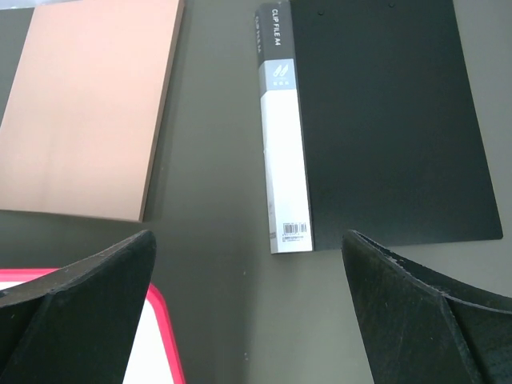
Do you know how far the fingertips are from the tan board located at [81, 123] (inches)?
=> 13.9in in a straight line.
